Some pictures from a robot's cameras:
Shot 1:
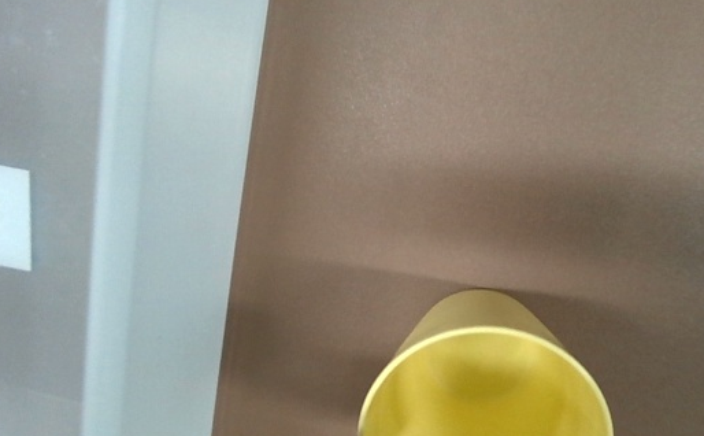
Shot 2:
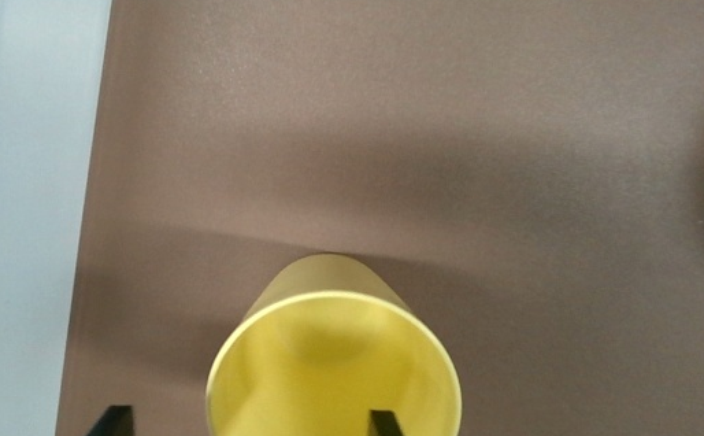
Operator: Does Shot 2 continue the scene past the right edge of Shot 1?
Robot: yes
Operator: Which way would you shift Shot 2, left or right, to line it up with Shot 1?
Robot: right
